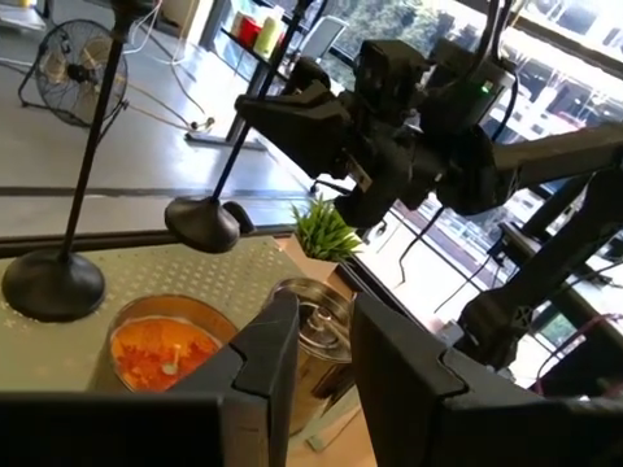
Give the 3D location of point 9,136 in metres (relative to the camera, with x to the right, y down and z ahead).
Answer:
(-1.515, -0.486, 1.993)

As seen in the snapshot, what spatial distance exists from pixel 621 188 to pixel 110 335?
578 millimetres

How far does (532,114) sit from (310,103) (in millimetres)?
3438

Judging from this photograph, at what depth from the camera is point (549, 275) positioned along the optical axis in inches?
23.09

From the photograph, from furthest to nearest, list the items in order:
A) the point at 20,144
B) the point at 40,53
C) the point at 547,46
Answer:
1. the point at 547,46
2. the point at 40,53
3. the point at 20,144

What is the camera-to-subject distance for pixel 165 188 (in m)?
2.320

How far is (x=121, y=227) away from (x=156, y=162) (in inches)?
28.36

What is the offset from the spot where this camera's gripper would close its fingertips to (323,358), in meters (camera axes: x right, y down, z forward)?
(0.005, 0.058, 0.152)

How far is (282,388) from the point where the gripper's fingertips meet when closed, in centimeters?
4.3

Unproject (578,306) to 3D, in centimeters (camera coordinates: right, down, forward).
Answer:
(56.6, 15.7, 92.8)

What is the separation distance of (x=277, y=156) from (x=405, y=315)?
2903 millimetres

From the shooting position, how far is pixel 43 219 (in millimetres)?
1681

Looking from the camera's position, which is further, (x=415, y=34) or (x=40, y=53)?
(x=415, y=34)

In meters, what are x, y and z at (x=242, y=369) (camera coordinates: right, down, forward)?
(-0.011, 0.021, 0.064)

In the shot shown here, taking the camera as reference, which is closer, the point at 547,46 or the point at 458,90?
the point at 458,90

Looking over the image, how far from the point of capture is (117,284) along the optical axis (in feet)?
1.107

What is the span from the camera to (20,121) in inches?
83.97

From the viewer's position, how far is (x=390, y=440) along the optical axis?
7.7 centimetres

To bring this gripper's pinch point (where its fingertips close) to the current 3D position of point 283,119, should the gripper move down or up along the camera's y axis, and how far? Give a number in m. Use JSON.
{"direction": "up", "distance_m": 0.105}

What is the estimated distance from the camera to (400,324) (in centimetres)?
8.5

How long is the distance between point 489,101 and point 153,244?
0.457m

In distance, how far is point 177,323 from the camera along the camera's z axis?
9.61 inches

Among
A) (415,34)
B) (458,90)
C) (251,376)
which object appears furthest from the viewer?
(415,34)

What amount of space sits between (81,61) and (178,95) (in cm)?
133.7

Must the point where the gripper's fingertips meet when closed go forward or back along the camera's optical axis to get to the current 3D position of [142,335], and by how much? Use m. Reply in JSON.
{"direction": "forward", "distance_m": 0.119}

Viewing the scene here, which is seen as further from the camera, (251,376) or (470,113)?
(470,113)

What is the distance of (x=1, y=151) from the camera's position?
188.0cm
